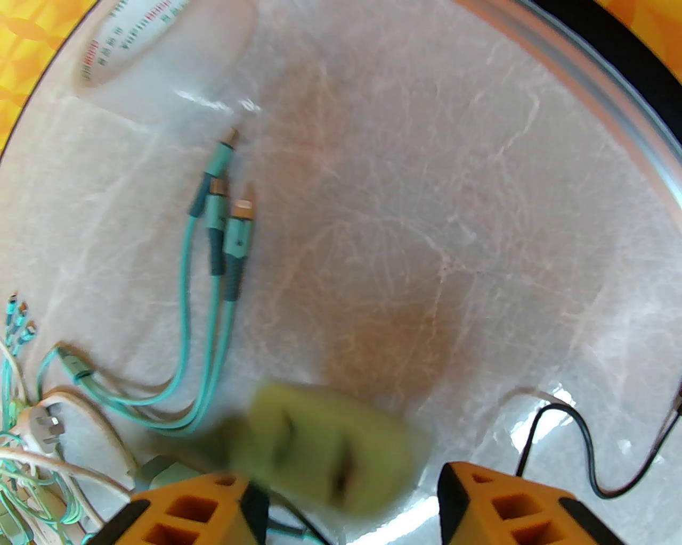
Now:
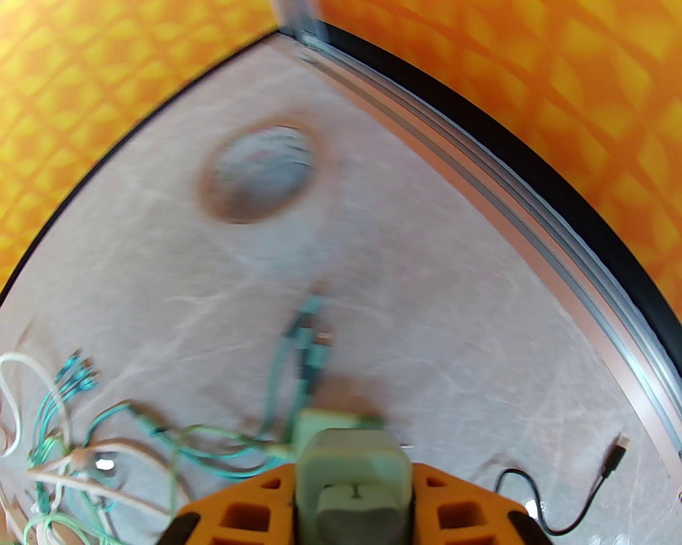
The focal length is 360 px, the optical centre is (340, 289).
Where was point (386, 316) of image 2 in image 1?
[327, 155]
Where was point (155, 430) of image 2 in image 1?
[77, 376]
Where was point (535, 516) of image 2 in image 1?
[584, 471]
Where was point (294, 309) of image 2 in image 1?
[199, 173]
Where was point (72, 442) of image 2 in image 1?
[28, 399]
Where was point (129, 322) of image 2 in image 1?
[47, 246]
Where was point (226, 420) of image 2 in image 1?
[140, 345]
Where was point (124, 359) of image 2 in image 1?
[47, 291]
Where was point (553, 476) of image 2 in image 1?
[613, 411]
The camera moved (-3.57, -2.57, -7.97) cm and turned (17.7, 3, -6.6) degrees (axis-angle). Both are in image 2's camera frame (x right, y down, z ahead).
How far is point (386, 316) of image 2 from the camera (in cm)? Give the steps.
In image 1: (327, 155)
Lens distortion: too large to triangulate
Estimated depth ≈ 21.4 cm
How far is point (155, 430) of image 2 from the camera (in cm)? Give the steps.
In image 1: (77, 376)
Lens distortion: too large to triangulate
Estimated depth ≈ 20.7 cm
